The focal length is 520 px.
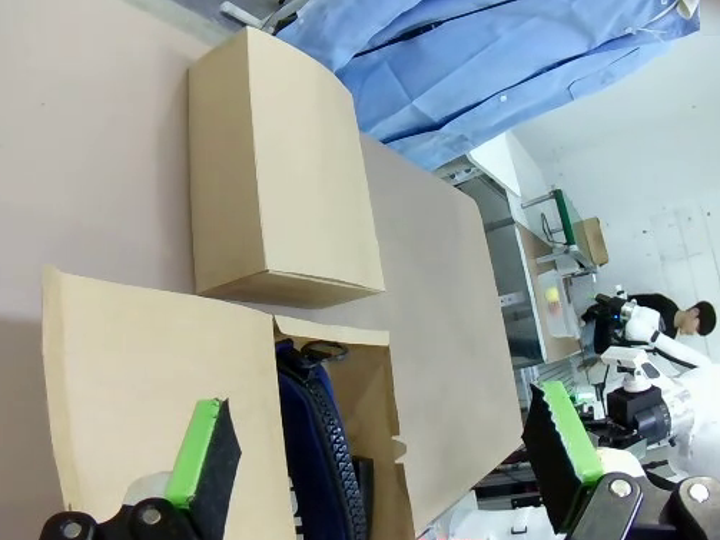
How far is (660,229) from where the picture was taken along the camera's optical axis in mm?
2950

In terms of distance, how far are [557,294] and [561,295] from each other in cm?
6.5

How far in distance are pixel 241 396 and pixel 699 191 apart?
343.9cm

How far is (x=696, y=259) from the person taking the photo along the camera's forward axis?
110.20 inches

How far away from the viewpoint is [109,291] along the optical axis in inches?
10.18

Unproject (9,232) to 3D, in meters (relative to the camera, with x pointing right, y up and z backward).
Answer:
(-0.242, 0.026, -0.301)

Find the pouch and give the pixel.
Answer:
(321, 480)

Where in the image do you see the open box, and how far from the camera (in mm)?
(392, 421), 519 mm

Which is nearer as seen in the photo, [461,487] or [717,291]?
[461,487]

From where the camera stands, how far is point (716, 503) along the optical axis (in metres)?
0.08

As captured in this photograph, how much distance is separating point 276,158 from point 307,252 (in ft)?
0.28

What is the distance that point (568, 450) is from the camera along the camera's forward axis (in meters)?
0.10

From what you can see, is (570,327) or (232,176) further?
(570,327)

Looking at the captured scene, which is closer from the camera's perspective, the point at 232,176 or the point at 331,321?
the point at 232,176

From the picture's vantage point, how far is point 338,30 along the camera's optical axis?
669mm

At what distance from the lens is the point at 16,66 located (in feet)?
1.05

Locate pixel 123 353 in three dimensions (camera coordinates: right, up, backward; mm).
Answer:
(-125, -44, -254)

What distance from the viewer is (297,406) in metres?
0.40

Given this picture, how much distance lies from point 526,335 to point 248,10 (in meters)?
1.73
